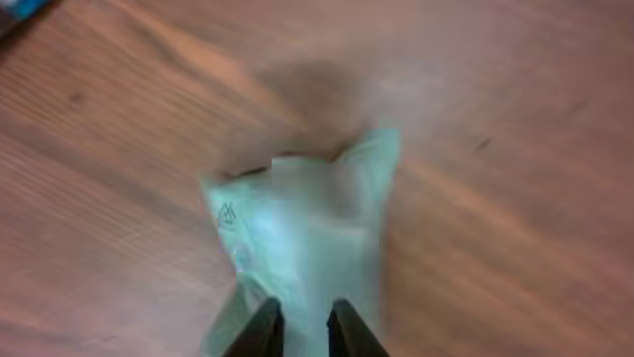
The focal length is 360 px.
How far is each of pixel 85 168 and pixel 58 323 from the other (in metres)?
0.086

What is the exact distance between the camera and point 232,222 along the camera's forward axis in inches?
6.77

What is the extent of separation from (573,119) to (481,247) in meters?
0.072

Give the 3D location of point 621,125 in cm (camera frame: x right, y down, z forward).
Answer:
(14.0, -2.4, 17.1)

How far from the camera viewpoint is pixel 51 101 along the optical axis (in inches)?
6.60

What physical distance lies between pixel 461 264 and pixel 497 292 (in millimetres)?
24

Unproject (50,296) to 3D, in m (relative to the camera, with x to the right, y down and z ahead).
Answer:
(-0.139, 0.061, 0.181)

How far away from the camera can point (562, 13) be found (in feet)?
0.537

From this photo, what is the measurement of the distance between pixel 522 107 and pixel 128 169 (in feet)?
0.617

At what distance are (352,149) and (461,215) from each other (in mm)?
61

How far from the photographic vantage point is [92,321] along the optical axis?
18.3 centimetres

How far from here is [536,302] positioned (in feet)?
0.598

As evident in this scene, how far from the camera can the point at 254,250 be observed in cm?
17.1

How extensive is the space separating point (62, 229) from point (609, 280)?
0.897 feet

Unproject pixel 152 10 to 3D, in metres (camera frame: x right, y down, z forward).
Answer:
(-0.075, -0.076, 0.162)

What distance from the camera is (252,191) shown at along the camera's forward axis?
0.165 meters

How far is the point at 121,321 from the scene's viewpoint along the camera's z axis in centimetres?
18.3

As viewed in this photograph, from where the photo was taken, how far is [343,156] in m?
0.170
